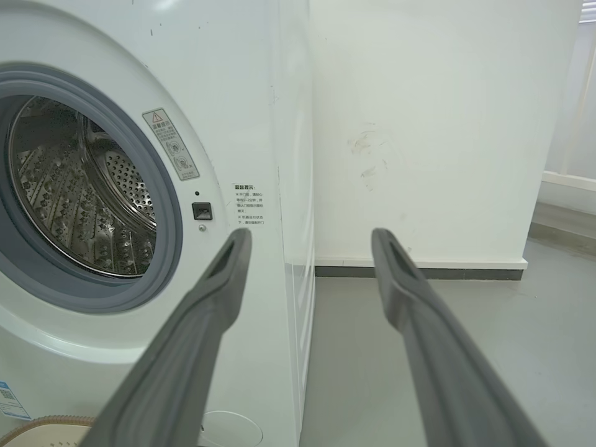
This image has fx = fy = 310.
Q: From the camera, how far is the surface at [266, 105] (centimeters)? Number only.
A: 29.8
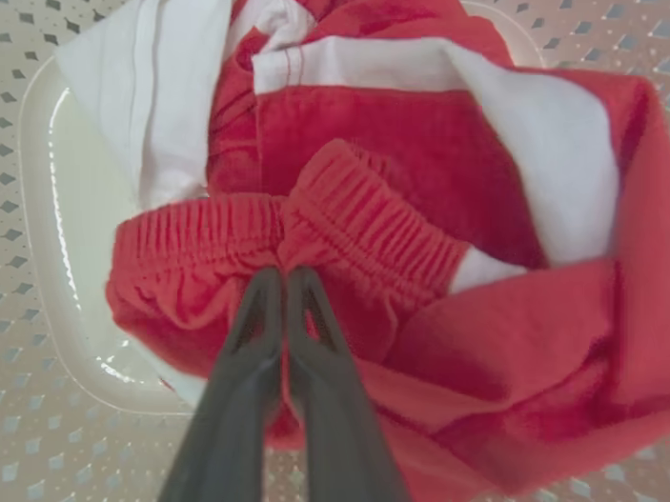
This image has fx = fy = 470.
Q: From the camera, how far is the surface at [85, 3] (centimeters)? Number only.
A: 17.4
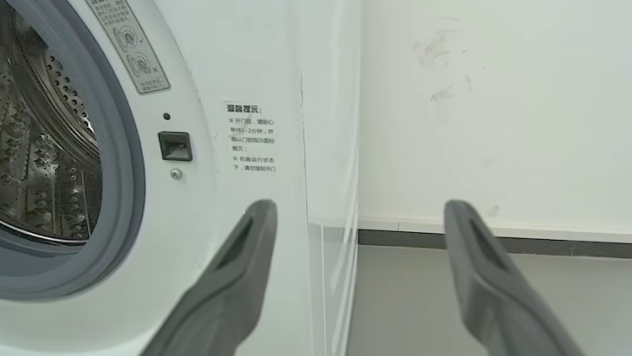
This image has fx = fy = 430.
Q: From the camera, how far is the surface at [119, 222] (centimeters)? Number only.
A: 36.4
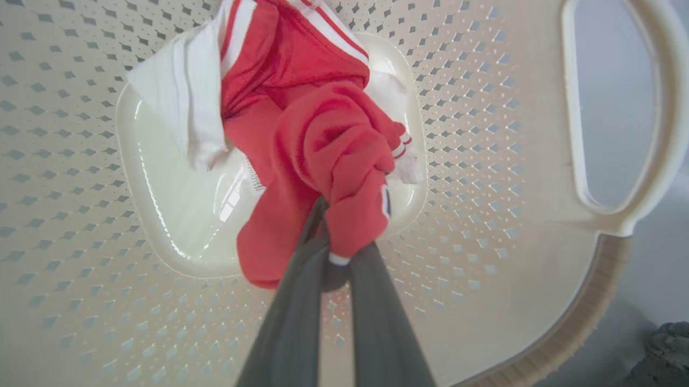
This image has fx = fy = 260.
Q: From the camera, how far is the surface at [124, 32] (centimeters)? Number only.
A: 15.8
